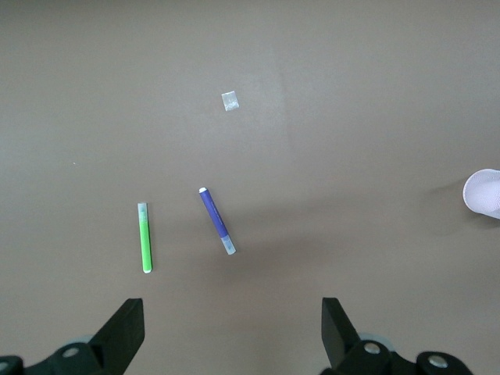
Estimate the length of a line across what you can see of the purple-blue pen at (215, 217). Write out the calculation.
Physical span ≈ 13.4 cm
Endpoints: (201, 187), (232, 253)
Span in the image = √((232 − 201)² + (253 − 187)²) = 73 px
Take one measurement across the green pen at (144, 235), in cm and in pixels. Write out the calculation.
Physical span ≈ 13.3 cm
Endpoints: (141, 202), (148, 272)
Span in the image = √((148 − 141)² + (272 − 202)²) = 70 px
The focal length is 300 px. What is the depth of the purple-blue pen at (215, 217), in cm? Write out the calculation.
Depth = focal length × physical span ÷ span in the image = 300 × 13.4 ÷ 73 = 55.1 cm
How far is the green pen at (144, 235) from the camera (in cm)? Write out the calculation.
Depth = focal length × physical span ÷ span in the image = 300 × 13.3 ÷ 70 = 57.0 cm
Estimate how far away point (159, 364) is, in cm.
59.8
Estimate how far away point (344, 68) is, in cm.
51.9
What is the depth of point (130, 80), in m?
0.527
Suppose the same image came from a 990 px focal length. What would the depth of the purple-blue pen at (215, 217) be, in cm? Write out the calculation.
Depth = focal length × physical span ÷ span in the image = 990 × 13.4 ÷ 73 = 181.7 cm
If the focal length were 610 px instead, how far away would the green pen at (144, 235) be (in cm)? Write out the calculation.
Depth = focal length × physical span ÷ span in the image = 610 × 13.3 ÷ 70 = 115.9 cm
